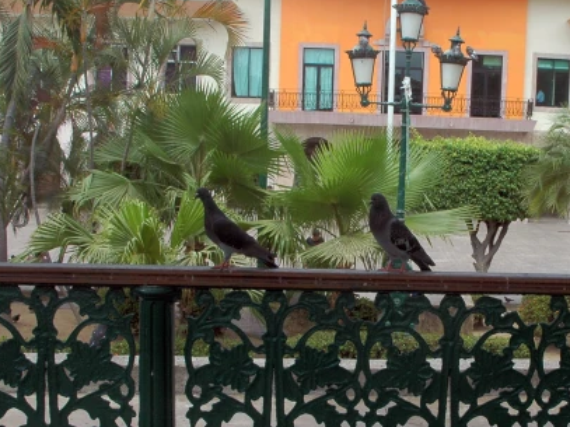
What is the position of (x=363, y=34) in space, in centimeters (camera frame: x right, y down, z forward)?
(110, -250, 1270)

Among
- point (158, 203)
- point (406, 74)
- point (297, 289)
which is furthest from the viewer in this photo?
point (406, 74)

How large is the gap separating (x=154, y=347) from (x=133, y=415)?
0.24 metres

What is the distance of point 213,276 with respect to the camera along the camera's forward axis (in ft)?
9.58

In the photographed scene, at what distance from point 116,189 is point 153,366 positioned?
634 cm

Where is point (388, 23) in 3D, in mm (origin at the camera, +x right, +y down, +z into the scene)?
(3210, -5875, 28017)

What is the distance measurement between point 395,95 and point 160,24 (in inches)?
541

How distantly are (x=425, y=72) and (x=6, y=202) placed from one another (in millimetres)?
19148

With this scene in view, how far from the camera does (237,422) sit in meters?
5.71

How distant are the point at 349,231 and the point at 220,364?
16.2 ft

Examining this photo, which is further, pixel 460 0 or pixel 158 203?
pixel 460 0

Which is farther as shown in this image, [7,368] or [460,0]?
[460,0]

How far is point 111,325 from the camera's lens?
9.71 feet

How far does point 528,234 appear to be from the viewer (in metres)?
27.8

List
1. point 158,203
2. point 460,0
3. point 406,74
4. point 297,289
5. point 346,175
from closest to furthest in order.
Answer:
point 297,289
point 346,175
point 158,203
point 406,74
point 460,0

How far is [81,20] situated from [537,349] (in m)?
11.0

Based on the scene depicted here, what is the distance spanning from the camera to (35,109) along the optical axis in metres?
13.6

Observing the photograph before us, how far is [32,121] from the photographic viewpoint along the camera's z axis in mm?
13958

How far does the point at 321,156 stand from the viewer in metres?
7.90

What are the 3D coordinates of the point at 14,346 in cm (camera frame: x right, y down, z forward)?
(-86, 43, 298)

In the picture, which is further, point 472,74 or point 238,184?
point 472,74

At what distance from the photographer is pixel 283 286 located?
2892 millimetres

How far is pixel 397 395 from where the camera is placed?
2899 millimetres
